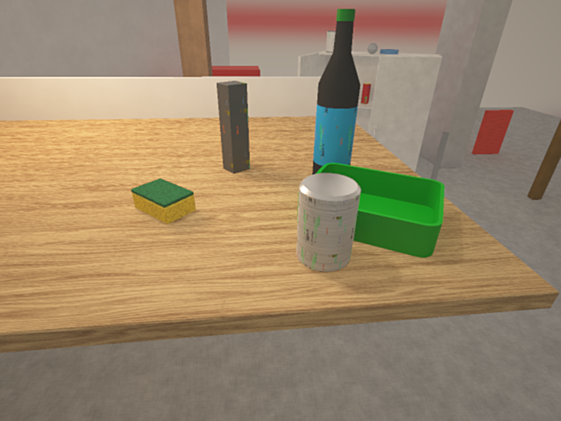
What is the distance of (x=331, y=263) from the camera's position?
40.4cm

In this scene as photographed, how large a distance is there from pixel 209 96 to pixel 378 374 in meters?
1.14

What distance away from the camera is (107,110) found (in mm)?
1061

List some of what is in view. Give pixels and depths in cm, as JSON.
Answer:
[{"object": "sponge", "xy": [164, 200], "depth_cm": 50.4}, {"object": "box", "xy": [234, 125], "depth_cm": 64.3}, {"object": "can", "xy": [326, 221], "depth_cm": 37.4}, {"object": "bottle", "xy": [337, 99], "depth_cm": 56.1}]

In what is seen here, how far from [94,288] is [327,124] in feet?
1.46

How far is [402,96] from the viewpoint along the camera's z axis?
6.418 ft

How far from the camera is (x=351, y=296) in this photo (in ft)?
1.24

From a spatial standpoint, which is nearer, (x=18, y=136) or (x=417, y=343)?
(x=18, y=136)

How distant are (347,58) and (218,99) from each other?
10.07 inches

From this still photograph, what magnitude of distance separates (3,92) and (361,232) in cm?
118.6

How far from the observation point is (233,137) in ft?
2.14

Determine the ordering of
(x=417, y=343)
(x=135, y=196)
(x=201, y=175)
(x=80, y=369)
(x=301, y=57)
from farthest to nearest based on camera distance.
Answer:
(x=301, y=57) → (x=417, y=343) → (x=80, y=369) → (x=201, y=175) → (x=135, y=196)

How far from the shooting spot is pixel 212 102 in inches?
42.73

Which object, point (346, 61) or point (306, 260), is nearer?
point (306, 260)

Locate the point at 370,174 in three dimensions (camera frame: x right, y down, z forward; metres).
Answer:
(0.164, -0.066, 0.587)

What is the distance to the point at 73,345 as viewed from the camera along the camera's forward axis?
346 mm

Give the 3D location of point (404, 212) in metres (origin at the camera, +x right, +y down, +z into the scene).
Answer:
(0.211, 0.004, 0.547)

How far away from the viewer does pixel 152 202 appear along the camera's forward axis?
50.8cm
